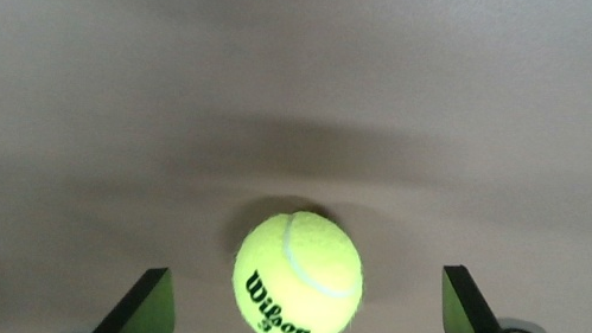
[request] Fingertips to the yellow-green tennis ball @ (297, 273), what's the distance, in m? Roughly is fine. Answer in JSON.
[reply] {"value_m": 0.06}
